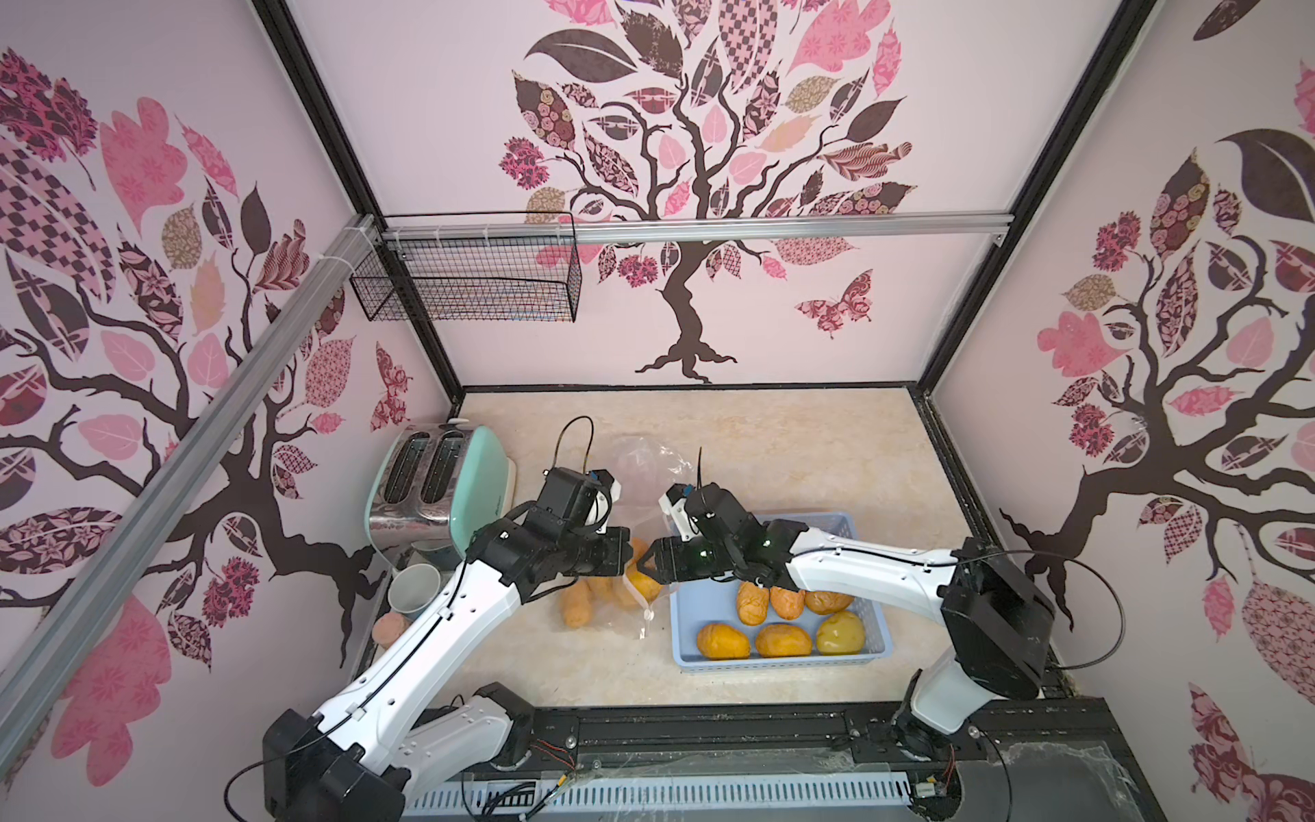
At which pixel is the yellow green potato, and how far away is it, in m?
(842, 629), 0.822 m
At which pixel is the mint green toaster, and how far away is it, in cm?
(433, 480), 85.0 cm
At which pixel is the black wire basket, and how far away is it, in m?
(524, 279), 0.802 m
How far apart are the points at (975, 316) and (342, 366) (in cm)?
126.3
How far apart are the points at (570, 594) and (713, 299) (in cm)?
68.1
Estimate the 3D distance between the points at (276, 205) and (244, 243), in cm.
7.3
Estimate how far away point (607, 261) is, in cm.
102.2
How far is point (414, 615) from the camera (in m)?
0.792
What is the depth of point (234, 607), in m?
0.644
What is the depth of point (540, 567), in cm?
52.7
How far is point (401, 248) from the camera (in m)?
0.925
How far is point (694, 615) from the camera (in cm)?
87.3
